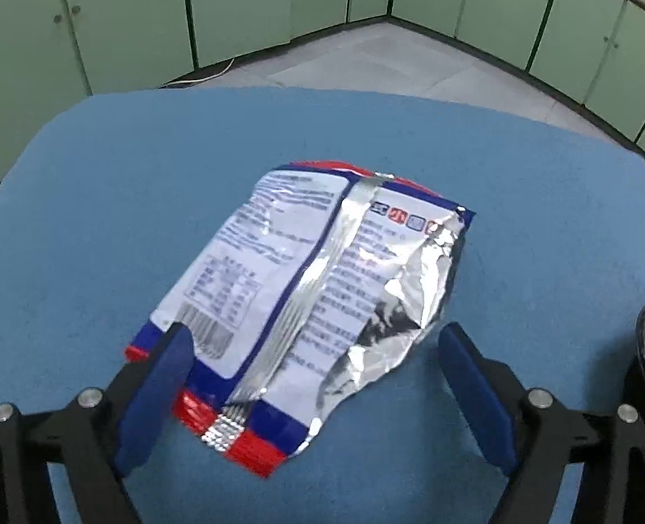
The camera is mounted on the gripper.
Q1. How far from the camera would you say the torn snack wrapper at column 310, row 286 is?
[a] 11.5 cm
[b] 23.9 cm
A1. a

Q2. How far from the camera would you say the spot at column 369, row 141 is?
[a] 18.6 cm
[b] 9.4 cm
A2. a

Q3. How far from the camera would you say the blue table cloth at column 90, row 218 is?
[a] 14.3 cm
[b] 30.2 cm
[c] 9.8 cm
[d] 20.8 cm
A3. a

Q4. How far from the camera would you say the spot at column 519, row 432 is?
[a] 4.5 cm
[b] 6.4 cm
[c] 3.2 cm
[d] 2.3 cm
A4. b

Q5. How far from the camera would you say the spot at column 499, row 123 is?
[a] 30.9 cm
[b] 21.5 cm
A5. b

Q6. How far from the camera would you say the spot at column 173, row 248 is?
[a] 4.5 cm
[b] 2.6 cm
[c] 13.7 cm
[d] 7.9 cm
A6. c

